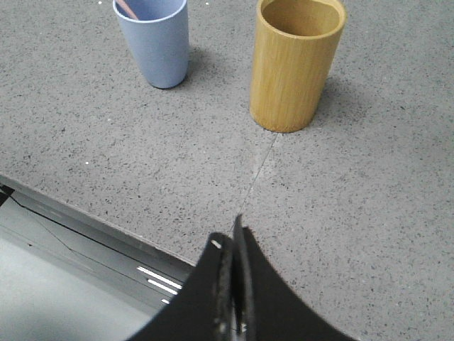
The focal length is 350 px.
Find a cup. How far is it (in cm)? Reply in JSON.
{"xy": [157, 37], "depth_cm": 36.9}
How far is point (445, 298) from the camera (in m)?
0.31
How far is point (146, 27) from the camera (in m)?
0.36
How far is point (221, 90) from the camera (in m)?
0.45
